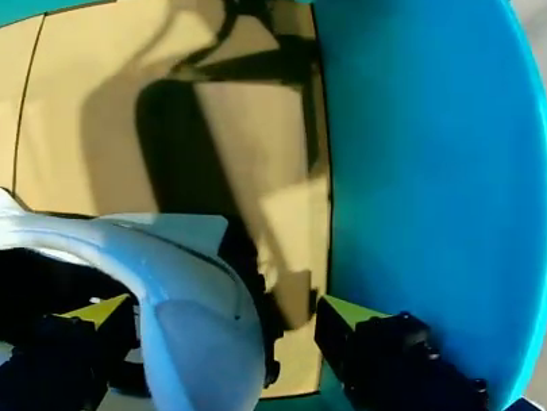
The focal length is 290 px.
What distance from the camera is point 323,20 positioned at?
16.5 cm

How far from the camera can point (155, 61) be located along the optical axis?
15.4cm

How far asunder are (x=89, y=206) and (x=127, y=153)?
0.040 meters

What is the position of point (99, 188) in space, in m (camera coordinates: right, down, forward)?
(-0.102, -0.009, 0.146)

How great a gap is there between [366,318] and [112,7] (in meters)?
0.240

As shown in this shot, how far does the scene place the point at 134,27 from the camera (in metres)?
0.151

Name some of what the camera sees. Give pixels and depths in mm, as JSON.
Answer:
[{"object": "box wall", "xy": [432, 130], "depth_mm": 86}]

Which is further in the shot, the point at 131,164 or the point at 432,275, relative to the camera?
the point at 131,164

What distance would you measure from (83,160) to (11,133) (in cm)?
6.9

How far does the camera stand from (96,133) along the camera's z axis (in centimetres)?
14.5

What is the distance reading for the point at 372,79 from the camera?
0.397ft

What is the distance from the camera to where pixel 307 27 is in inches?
6.91

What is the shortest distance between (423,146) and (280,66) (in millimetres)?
115

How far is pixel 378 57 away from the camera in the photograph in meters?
0.112

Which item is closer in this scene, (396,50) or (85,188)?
(396,50)

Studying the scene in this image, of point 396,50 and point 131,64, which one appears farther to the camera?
point 131,64

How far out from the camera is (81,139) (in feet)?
0.470

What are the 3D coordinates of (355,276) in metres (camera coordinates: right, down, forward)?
(0.044, 0.037, 0.143)
